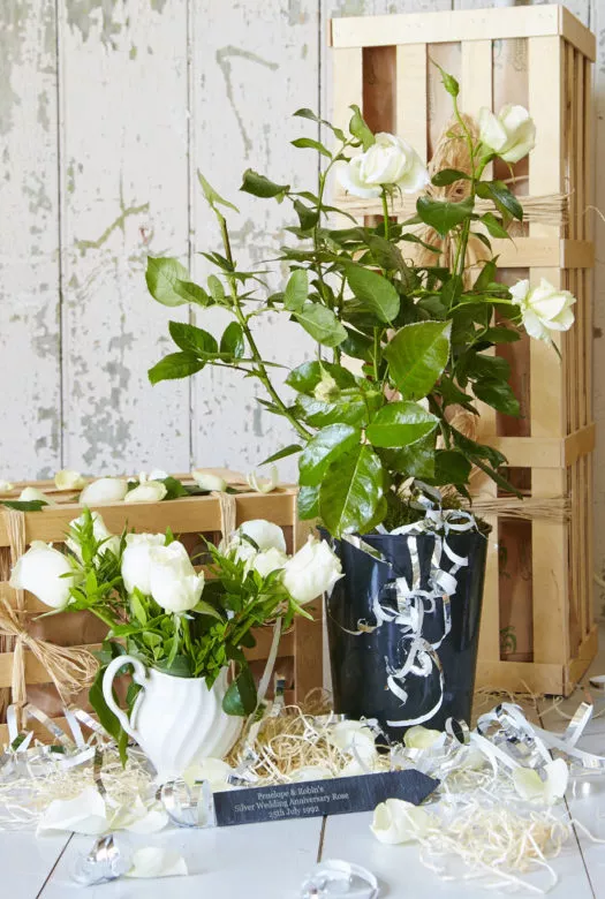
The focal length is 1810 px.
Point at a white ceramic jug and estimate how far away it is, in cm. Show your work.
Position in the image: (174, 717)
Endpoints: (104, 675), (228, 749)
Apparent span = √((228 - 104)² + (749 - 675)²) = 144 px
Physical span ≈ 14.0 cm
Depth = focal length · physical span / apparent span = 1810 · 14.0 / 144 = 176.0 cm
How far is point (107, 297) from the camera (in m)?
2.61
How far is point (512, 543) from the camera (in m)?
2.19
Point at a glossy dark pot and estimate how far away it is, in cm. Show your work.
Position in the image: (390, 639)
Endpoints: (392, 738), (415, 537)
Apparent span = √((415 - 392)² + (738 - 537)²) = 202 px
Physical span ≈ 20.7 cm
Depth = focal length · physical span / apparent span = 1810 · 20.7 / 202 = 185.5 cm
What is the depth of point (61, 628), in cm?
187.8
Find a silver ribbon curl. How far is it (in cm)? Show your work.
Position in the image: (417, 595)
Endpoints: (403, 726), (433, 489)
Apparent span = √((433 - 403)² + (726 - 489)²) = 239 px
Physical span ≈ 24.4 cm
Depth = focal length · physical span / apparent span = 1810 · 24.4 / 239 = 184.8 cm
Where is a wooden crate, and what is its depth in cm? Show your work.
Position in the image: (538, 250)
Endpoints: (469, 10), (571, 688)
Apparent span = √((571 - 469)² + (688 - 10)²) = 686 px
Physical span ≈ 81.5 cm
Depth = focal length · physical span / apparent span = 1810 · 81.5 / 686 = 215.0 cm
